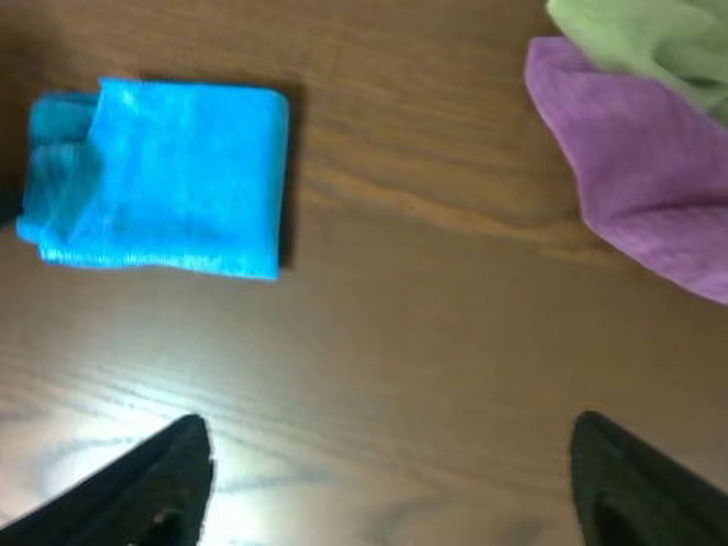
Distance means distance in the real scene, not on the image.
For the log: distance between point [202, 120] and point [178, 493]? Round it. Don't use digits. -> twenty-eight centimetres
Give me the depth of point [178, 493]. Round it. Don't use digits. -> eight centimetres
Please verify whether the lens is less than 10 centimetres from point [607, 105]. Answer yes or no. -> no
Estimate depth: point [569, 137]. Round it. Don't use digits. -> thirty-three centimetres
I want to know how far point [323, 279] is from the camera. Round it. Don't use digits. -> thirty-four centimetres
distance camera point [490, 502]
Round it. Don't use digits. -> thirty-four centimetres
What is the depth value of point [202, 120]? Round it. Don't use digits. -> thirty-one centimetres
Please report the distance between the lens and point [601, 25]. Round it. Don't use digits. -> thirty-one centimetres
